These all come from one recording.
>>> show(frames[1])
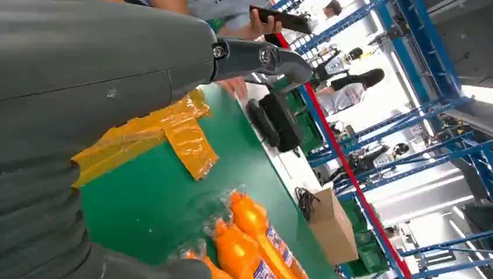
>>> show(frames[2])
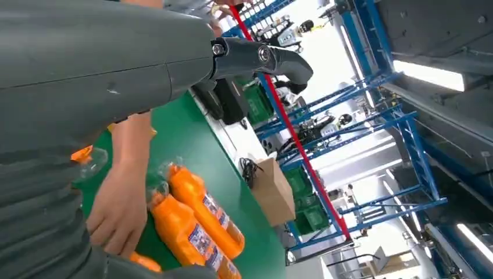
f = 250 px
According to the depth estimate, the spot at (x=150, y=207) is 0.46 meters from the camera.
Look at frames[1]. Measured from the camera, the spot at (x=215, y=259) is 0.43 meters away.
